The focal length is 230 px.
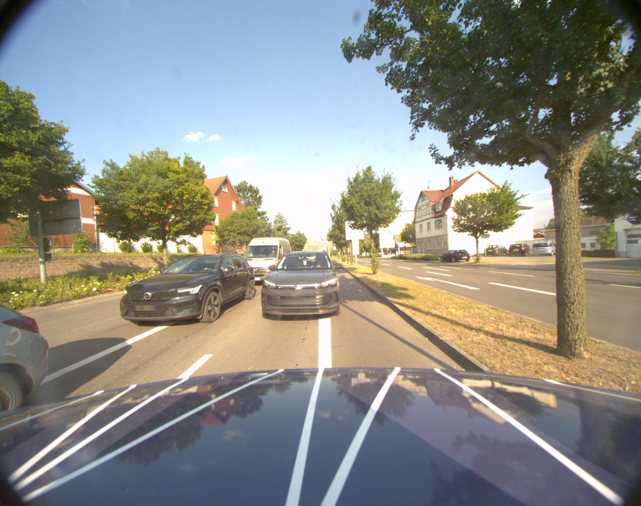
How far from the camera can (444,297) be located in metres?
7.27

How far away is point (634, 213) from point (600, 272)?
383 centimetres

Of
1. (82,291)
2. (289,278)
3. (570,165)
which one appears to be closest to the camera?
(570,165)

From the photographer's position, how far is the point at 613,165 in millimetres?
11213

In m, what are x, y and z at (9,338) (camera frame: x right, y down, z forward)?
(-3.00, 0.79, 2.16)

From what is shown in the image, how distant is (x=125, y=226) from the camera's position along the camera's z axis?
13.2 metres

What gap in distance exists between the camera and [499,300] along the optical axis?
7.00m

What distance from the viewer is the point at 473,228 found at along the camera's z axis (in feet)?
72.8

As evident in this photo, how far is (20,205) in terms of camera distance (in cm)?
803

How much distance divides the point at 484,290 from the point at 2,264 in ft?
85.3

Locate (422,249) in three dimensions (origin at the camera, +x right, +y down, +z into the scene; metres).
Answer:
(18.53, -1.06, 41.53)

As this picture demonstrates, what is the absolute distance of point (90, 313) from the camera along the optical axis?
7.00 m

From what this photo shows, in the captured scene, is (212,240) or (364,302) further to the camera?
(212,240)

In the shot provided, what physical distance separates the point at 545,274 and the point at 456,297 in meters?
10.1

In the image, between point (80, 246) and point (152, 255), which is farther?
point (152, 255)

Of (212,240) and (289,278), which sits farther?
(212,240)

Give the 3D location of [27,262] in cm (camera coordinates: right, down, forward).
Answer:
(-1890, 46, 1443)

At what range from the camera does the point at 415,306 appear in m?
6.14

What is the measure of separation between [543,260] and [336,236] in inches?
919

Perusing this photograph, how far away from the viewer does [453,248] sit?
32473 mm

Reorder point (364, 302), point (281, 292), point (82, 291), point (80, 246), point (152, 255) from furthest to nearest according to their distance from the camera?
point (152, 255), point (80, 246), point (82, 291), point (364, 302), point (281, 292)

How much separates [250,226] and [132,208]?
12384 mm

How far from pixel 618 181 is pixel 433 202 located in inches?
1031
